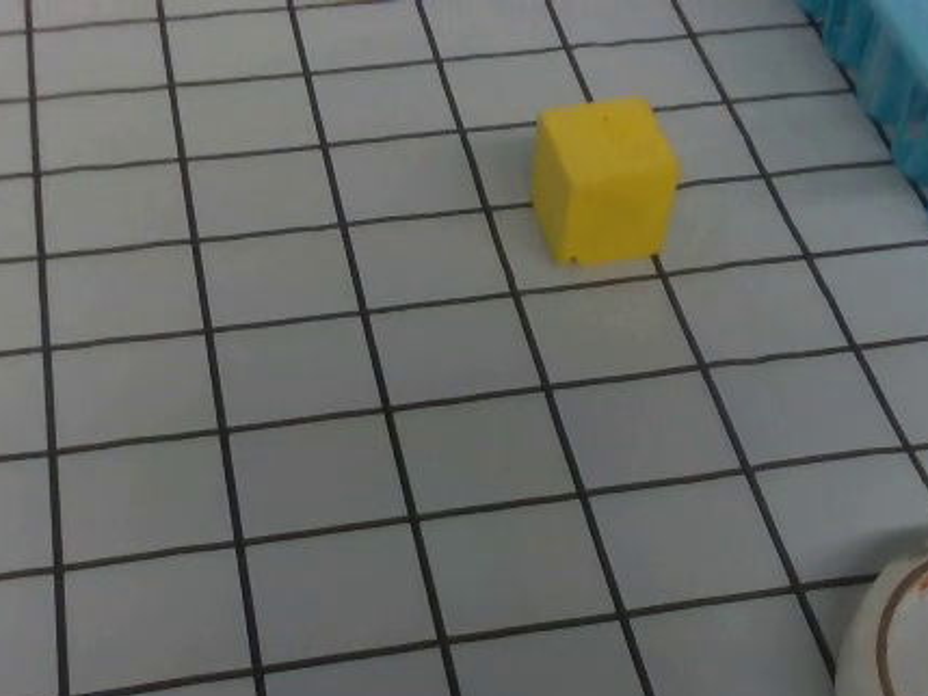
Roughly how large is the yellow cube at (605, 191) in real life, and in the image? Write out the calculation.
Real size ≈ 5.2 cm
Endpoints: (605, 102), (605, 262)
Size in the image = 262 - 102 = 160 px
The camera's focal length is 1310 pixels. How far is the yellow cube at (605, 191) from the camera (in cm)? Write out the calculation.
Distance = focal length · real size / size in the image = 1310 · 5.2 / 160 = 42.6 cm
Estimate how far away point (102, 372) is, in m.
0.41
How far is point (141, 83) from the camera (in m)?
0.51
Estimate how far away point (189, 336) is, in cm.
42.7
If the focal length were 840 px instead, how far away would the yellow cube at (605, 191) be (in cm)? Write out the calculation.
Distance = focal length · real size / size in the image = 840 · 5.2 / 160 = 27.3 cm
